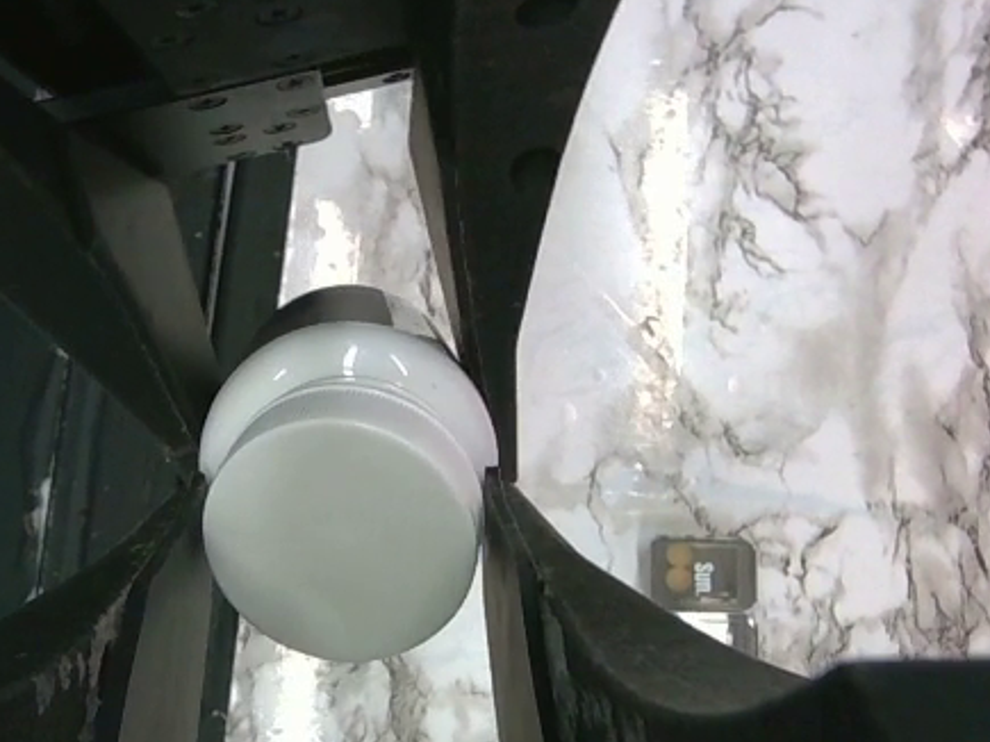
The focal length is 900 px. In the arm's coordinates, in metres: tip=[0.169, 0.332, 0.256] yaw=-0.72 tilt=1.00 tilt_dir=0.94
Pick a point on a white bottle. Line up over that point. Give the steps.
White bottle: pixel (349, 447)
Going straight down, the gripper lands at: (352, 503)
Error right in the picture ≈ 0.005 m
Error up in the picture ≈ 0.007 m
Picture right, in the arm's axes = (cos(yaw), sin(yaw)) = (cos(-0.72), sin(-0.72)) = (0.752, -0.659)
Picture up, in the arm's axes = (-sin(yaw), cos(yaw)) = (0.659, 0.752)
Move = error right · picture right + error up · picture up = 0.005 · (0.752, -0.659) + 0.007 · (0.659, 0.752) = (0.008, 0.002) m
New position = tip + move = (0.169, 0.332) + (0.008, 0.002) = (0.177, 0.334) m
Length of the move = √(0.008² + 0.002²) = 0.008 m
Lined up already (within 0.02 m)? 0.008 < 0.02, so yes
